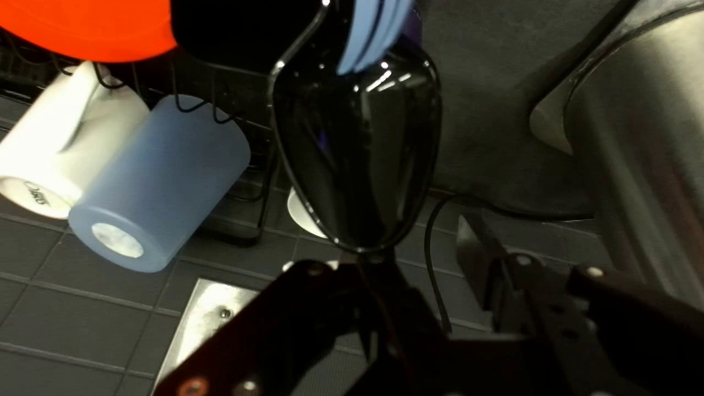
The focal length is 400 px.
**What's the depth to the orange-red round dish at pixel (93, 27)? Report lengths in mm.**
233 millimeters.

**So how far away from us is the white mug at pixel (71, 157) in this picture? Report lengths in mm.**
277 millimeters.

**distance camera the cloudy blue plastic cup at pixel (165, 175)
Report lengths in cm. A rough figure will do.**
28 centimeters.

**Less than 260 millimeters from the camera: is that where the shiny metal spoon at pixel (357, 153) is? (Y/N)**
Y.

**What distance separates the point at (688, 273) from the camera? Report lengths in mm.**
204 millimeters.

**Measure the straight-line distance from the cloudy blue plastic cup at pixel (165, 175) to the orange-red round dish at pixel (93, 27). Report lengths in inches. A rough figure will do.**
4 inches.

